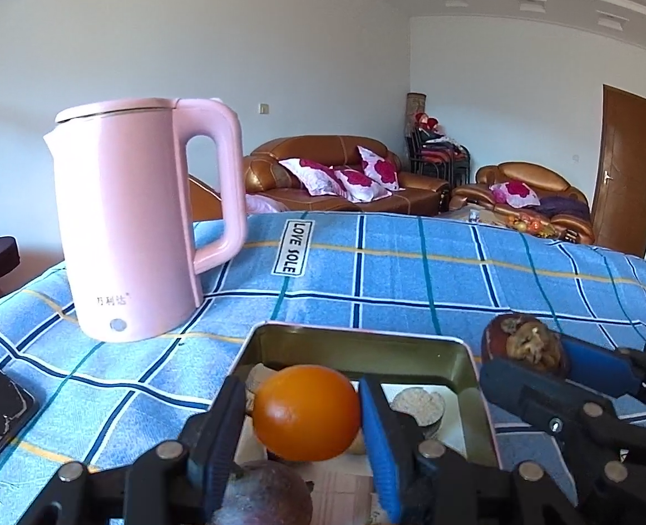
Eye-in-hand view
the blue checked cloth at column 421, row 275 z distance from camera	0.372 m
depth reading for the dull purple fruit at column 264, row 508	0.107 m
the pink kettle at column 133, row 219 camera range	0.252 m
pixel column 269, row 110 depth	2.614 m
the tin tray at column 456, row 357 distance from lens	0.225 m
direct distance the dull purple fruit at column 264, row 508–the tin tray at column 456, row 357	0.170 m
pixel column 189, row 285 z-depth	0.317 m
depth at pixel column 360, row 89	3.402 m
